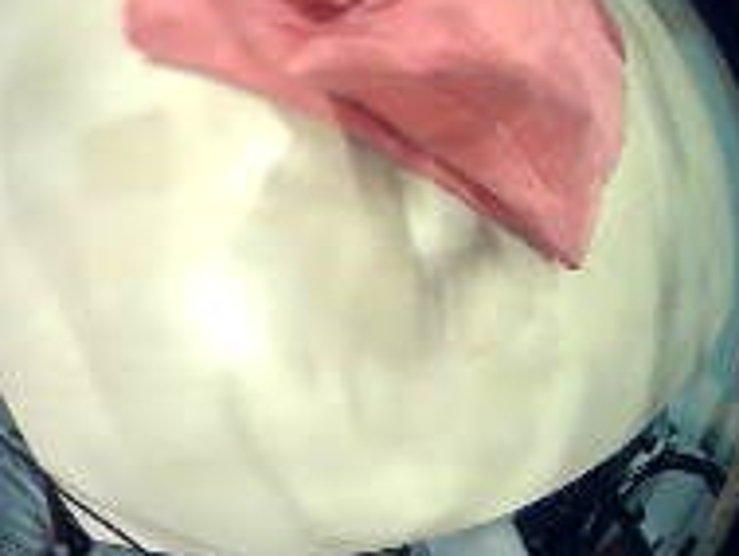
Input: Compared to the spot at pixel column 134, row 221, how much farther from the lens is the spot at pixel column 471, row 346?
Output: 5.6 centimeters
Input: distance from camera to the spot at pixel column 252, row 436?
Output: 16.3 centimeters
Input: how about the spot at pixel column 287, row 342, is it farther than 7.6 centimeters from the camera
(yes/no)
Output: yes
Input: Can you tell how far the spot at pixel column 365, row 299 is from the camera?
Output: 16.3 centimeters
Input: Tell me the distance from the viewpoint to the spot at pixel column 205, row 499.
Output: 16.6 centimeters
Input: The spot at pixel column 240, row 409 — depth?
Output: 15.9 centimeters
